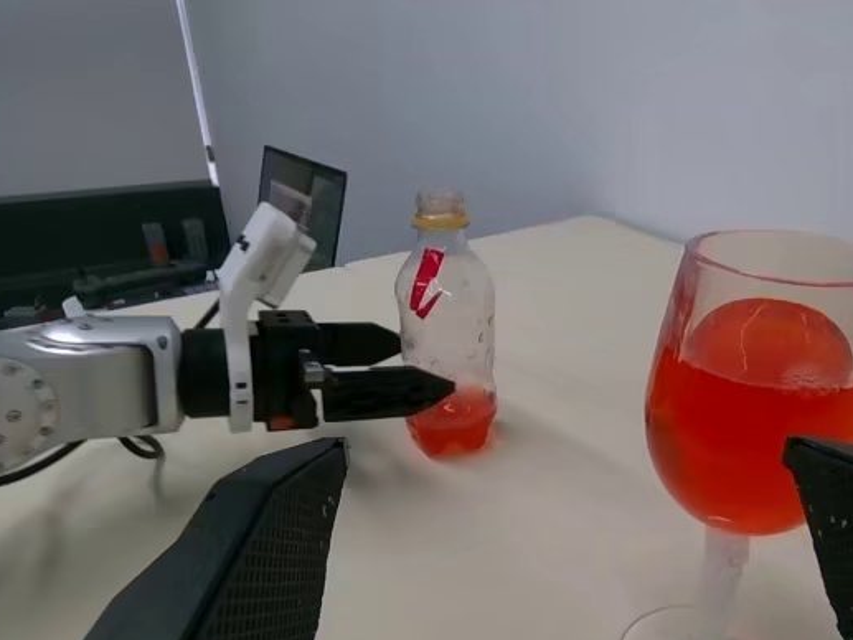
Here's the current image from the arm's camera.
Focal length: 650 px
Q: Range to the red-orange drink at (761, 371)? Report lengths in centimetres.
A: 17.9 centimetres
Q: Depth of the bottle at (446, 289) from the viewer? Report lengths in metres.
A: 0.354 metres
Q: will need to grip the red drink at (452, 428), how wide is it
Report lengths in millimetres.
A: 53 millimetres
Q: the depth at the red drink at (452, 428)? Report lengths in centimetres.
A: 39.1 centimetres
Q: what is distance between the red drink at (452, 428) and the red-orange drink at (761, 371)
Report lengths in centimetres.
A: 23.7 centimetres
